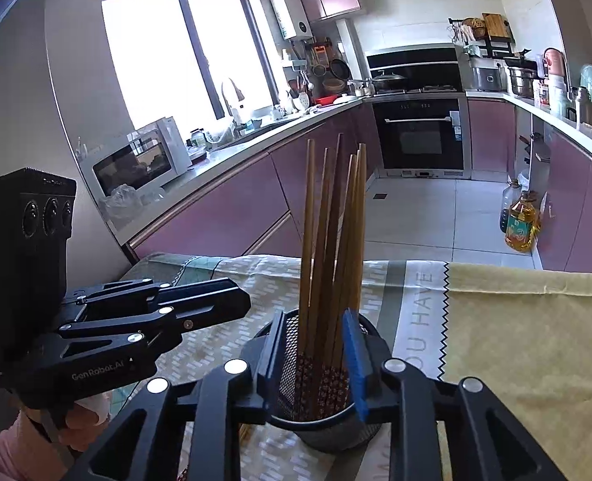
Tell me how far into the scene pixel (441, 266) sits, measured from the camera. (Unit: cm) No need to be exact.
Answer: The distance between the lens and pixel (441, 266) is 27cm.
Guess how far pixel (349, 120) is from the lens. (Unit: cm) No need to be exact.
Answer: From the viewpoint of this photo, pixel (349, 120) is 189cm away.
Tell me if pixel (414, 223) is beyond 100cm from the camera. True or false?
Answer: True.
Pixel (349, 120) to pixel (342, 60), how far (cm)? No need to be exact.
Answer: A straight line from pixel (349, 120) to pixel (342, 60) would be 105cm long.
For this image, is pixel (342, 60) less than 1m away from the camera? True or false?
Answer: False.
